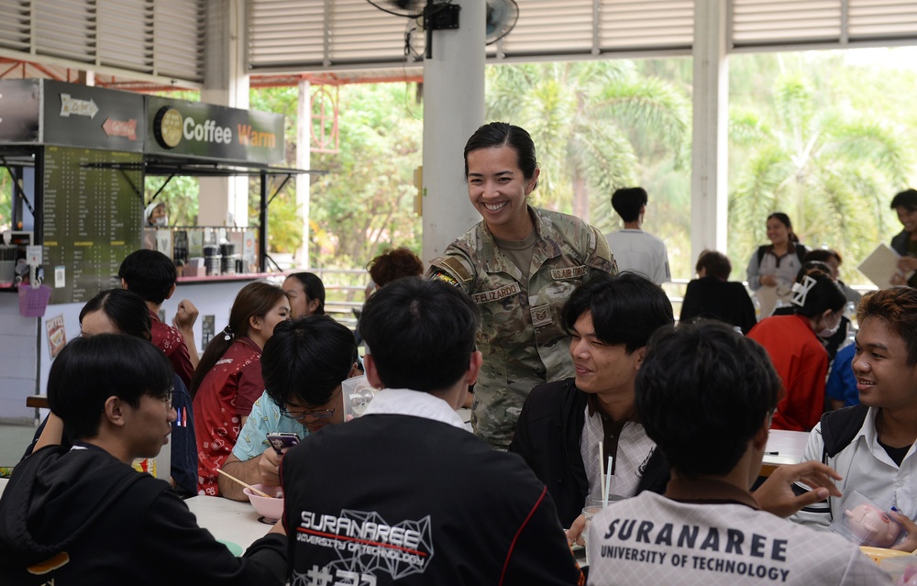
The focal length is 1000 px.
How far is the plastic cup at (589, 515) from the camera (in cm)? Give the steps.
Opposite edges: (620, 496), (585, 561)
Real size ≈ 16.3 cm
Apparent size = √((620 − 585)² + (561 − 496)²) = 74 px
Depth = focal length × real size / apparent size = 1000 × 16.3 / 74 = 220.3 cm
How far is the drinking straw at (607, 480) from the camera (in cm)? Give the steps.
Opposite edges: (606, 457), (606, 505)
Real size ≈ 10.5 cm
Apparent size = 505 − 457 = 48 px
Depth = focal length × real size / apparent size = 1000 × 10.5 / 48 = 218.8 cm
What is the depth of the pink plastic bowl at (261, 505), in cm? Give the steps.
Opposite edges: (243, 493), (282, 493)
Real size ≈ 10.1 cm
Apparent size = 282 − 243 = 39 px
Depth = focal length × real size / apparent size = 1000 × 10.1 / 39 = 259.0 cm
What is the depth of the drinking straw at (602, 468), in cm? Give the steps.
Opposite edges: (600, 441), (604, 501)
Real size ≈ 14.0 cm
Apparent size = √((604 − 600)² + (501 − 441)²) = 60 px
Depth = focal length × real size / apparent size = 1000 × 14.0 / 60 = 233.3 cm
